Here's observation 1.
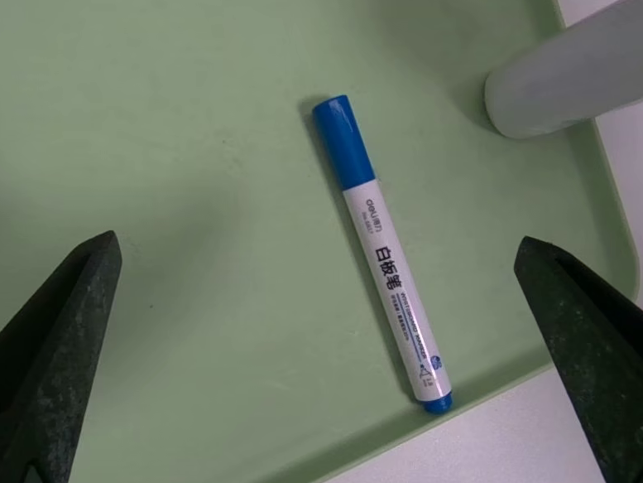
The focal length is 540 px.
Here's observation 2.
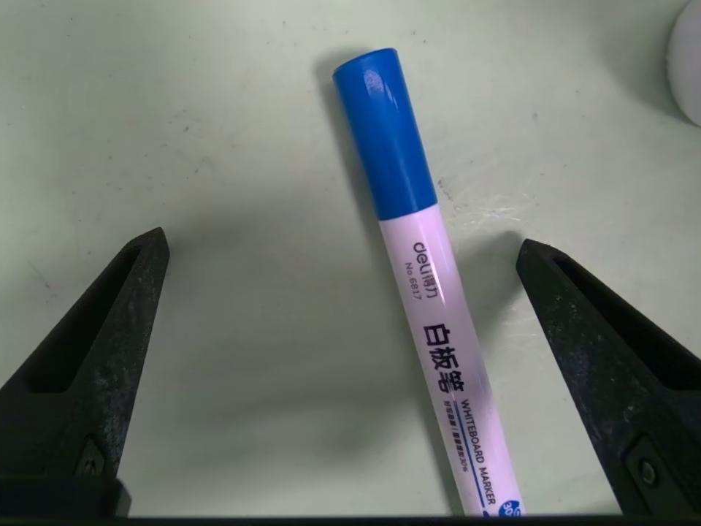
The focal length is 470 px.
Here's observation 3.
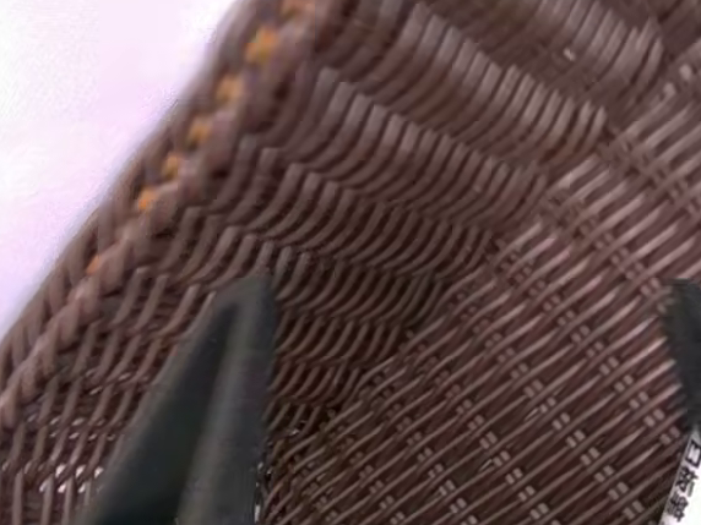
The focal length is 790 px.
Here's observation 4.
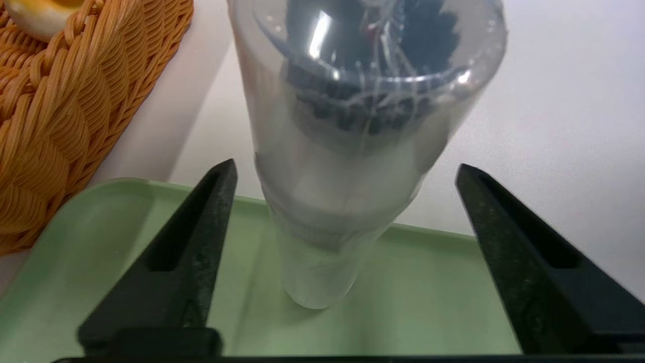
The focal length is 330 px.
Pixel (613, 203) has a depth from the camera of 20.5 cm.
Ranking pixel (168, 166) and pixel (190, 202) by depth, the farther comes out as pixel (168, 166).
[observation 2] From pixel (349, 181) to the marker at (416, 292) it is 3.4 cm.
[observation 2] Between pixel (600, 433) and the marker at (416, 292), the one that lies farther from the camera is the marker at (416, 292).
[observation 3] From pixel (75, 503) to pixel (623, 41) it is 19.5 cm.
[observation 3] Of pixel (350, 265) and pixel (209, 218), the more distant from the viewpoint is pixel (350, 265).
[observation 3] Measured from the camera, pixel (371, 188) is 19.2 cm away.
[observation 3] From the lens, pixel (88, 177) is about 17.3 cm away.
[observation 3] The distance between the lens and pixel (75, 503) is 22.9 cm.
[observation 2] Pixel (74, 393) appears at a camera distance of 7.0 cm.
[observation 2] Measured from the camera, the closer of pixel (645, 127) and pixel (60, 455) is pixel (60, 455).
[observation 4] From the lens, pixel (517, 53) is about 27.3 cm away.
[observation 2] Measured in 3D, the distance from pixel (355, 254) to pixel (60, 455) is 8.4 cm.
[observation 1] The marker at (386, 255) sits 23.1 cm from the camera.
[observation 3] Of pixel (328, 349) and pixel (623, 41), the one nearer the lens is pixel (623, 41).
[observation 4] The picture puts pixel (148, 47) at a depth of 21.7 cm.
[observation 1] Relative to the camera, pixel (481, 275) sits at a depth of 26.1 cm.
